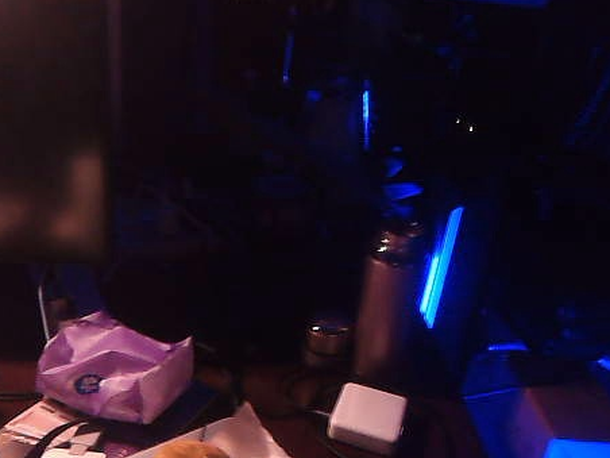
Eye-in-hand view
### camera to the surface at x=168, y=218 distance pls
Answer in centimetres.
104.8 cm.

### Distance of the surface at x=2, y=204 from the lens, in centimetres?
Estimated at 69.2 cm.

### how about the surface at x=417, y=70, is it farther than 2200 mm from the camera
yes

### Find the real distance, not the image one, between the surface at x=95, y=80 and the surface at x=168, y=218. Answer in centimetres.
I get 43.6 cm.

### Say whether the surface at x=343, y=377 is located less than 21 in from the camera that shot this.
no

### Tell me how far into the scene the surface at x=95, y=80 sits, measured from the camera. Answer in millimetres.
Estimated at 633 mm.

